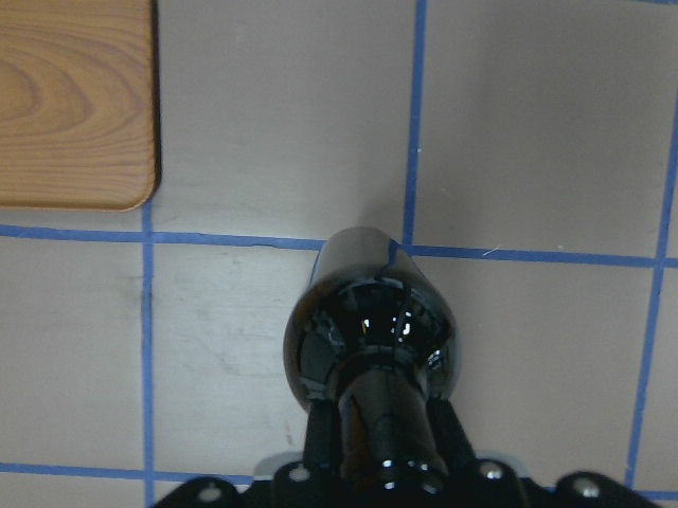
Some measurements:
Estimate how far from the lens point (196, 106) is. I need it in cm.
44.1 cm
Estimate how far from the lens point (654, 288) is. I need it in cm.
46.8 cm
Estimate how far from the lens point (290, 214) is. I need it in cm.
45.5 cm
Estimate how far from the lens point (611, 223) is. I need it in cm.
45.9 cm
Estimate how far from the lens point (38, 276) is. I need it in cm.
45.9 cm
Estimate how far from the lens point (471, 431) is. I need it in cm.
48.5 cm
